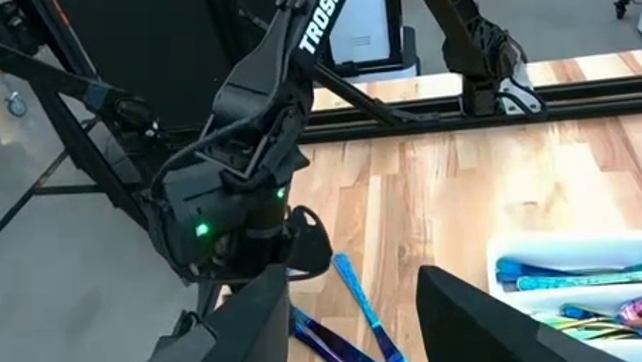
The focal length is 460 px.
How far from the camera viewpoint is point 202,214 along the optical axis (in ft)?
1.171

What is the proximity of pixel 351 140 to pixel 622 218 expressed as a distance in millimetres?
404

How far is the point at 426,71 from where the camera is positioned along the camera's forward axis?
8.085 ft

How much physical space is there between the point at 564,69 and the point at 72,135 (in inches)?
69.91

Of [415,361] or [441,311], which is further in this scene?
[415,361]

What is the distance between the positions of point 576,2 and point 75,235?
3.089m

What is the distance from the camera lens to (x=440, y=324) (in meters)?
0.090

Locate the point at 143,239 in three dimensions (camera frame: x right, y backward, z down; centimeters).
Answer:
(-78.3, -198.1, 25.9)

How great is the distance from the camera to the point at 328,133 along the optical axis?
31.12 inches

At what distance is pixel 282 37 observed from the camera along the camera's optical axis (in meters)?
0.389

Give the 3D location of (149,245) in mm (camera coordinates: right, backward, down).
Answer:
(-747, -1951, 280)

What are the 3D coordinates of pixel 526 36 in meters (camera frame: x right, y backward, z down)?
(1.157, -2.642, -0.815)

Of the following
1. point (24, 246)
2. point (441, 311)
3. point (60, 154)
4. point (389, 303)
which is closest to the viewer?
point (441, 311)

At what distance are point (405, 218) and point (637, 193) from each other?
0.285 meters

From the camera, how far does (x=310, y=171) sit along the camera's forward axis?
74.3 cm

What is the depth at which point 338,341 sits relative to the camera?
497 millimetres

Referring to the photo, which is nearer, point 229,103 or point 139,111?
point 229,103

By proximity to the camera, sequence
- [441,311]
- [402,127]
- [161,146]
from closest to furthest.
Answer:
[441,311] < [402,127] < [161,146]

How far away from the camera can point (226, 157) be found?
380mm

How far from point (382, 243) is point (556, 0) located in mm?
2940

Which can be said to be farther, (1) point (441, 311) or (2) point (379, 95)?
(2) point (379, 95)

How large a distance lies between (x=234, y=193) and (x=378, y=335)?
237mm

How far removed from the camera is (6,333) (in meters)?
1.712
